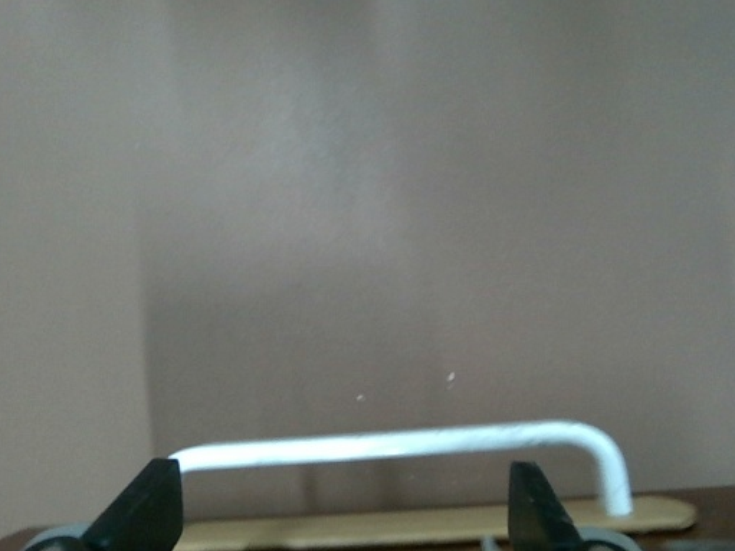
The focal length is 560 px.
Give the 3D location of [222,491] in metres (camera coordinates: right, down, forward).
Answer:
(-0.088, 0.131, 0.338)

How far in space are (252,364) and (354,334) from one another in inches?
2.57

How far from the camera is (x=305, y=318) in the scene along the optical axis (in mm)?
337

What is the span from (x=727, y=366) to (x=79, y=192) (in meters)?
0.403

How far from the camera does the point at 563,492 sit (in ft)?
1.039

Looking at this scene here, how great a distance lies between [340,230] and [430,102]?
9.4 centimetres

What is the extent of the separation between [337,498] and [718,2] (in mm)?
367

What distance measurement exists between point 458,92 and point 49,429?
1.076ft

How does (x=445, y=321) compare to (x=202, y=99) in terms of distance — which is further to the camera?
(x=202, y=99)

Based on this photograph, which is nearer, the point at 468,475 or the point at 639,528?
the point at 639,528

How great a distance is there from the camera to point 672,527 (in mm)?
192

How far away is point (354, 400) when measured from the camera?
0.332m

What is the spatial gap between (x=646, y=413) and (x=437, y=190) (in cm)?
17.6

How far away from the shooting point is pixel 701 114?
317 millimetres

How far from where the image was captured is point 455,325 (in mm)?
327

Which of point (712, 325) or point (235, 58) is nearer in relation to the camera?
point (712, 325)

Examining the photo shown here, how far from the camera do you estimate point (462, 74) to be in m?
0.333

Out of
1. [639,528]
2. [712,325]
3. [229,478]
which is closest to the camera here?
[639,528]

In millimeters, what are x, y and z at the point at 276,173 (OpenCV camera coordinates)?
(-55, -62, 343)

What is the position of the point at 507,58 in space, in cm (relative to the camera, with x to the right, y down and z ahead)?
(8.3, -12.9, 33.0)

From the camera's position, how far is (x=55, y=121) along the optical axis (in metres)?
0.360

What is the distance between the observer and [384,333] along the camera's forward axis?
33.1 cm

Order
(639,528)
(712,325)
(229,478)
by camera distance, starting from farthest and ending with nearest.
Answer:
(229,478) → (712,325) → (639,528)
